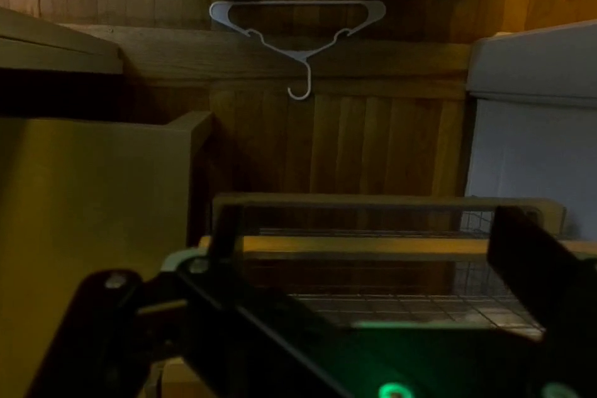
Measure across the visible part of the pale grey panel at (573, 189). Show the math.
Physical size ≈ 20.7 cm
Edge pixels: (570, 233), (580, 109)
Apparent size = √((580 − 570)² + (233 − 109)²) = 124 px
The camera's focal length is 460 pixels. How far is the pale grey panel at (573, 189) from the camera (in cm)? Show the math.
Depth = focal length × physical size / apparent size = 460 × 20.7 / 124 = 76.8 cm
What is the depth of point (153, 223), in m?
0.722
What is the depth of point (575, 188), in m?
0.770
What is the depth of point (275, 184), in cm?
108.4
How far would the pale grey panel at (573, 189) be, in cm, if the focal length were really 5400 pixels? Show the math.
Depth = focal length × physical size / apparent size = 5400 × 20.7 / 124 = 901.5 cm
